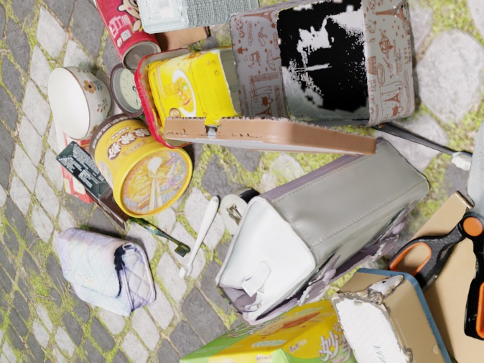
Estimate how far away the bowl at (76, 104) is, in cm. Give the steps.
Edge pixels: (77, 67), (77, 141)
Actual size ≈ 11.3 cm
Apparent size = 141 - 67 = 74 px
Focal length ≈ 660 px
Distance from the camera = focal length * actual size / apparent size = 660 * 11.3 / 74 = 100.8 cm
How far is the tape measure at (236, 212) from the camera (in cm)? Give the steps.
Edge pixels: (253, 188), (227, 231)
Actual size ≈ 6.6 cm
Apparent size = sqrt((253 - 227)^2 + (231 - 188)^2) = 50 px
Distance from the camera = focal length * actual size / apparent size = 660 * 6.6 / 50 = 87.1 cm
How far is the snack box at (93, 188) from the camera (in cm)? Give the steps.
Edge pixels: (64, 148), (130, 218)
Actual size ≈ 15.3 cm
Apparent size = sqrt((130 - 64)^2 + (218 - 148)^2) = 96 px
Distance from the camera = focal length * actual size / apparent size = 660 * 15.3 / 96 = 105.2 cm
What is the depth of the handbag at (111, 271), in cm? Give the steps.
Edge pixels: (58, 257), (154, 285)
Actual size ≈ 17.5 cm
Apparent size = sqrt((154 - 58)^2 + (285 - 257)^2) = 100 px
Distance from the camera = focal length * actual size / apparent size = 660 * 17.5 / 100 = 115.5 cm
